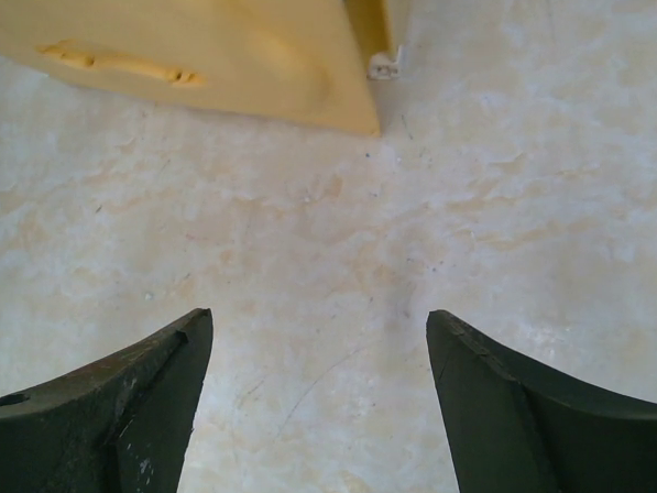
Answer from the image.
Operator: Tell me if pixel (448, 478) is nearer to the camera than 62 cm.
Robot: Yes.
Operator: Tell me if pixel (77, 438) is nearer to the camera than 10 cm.
Robot: Yes.
Operator: Tell me if pixel (609, 401) is nearer to the camera than 3.1 cm.
Robot: No.
